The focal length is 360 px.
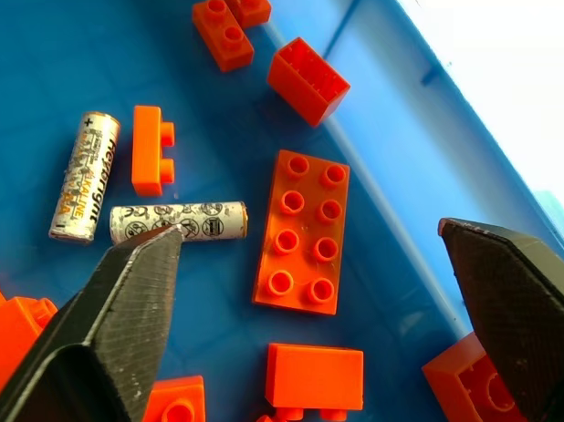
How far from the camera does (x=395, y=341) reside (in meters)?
0.136

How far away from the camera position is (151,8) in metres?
0.164

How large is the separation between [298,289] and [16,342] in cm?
8.6

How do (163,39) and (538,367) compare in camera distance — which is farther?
(163,39)

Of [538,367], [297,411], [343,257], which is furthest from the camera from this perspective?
[343,257]

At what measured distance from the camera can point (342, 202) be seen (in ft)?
0.465

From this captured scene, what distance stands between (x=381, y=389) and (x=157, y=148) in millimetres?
120

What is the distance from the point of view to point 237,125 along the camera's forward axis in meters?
0.152

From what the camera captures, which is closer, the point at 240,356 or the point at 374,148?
the point at 240,356

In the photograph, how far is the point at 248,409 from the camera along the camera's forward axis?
0.119 meters

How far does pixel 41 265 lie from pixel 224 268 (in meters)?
0.062

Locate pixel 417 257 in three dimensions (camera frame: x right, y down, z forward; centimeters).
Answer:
(5.6, 1.9, 14.9)

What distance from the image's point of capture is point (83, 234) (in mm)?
119

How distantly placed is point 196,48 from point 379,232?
0.115 meters

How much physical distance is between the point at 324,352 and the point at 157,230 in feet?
0.219

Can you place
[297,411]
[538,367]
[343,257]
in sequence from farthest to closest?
[343,257] > [297,411] > [538,367]

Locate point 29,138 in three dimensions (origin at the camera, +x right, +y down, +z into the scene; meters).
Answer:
(-0.095, -0.027, 0.133)

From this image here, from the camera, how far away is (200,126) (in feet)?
0.484

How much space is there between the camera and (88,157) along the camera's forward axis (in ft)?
0.412

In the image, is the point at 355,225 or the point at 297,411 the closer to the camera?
the point at 297,411

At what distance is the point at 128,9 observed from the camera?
0.529 feet

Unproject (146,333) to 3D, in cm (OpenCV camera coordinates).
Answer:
(-2.7, 2.5, 7.2)

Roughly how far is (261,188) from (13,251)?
3.54 inches
